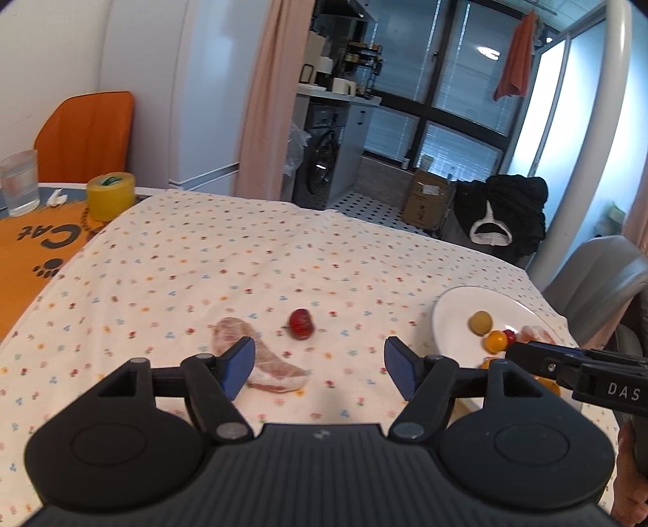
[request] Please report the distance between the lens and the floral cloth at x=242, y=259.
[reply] ~34.7 centimetres
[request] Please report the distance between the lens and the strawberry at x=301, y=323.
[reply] ~25.9 centimetres
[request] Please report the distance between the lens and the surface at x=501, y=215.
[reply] ~104.1 centimetres
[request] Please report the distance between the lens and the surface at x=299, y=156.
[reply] ~145.7 centimetres
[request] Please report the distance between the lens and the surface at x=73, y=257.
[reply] ~26.2 centimetres
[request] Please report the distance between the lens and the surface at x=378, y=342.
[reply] ~28.3 centimetres
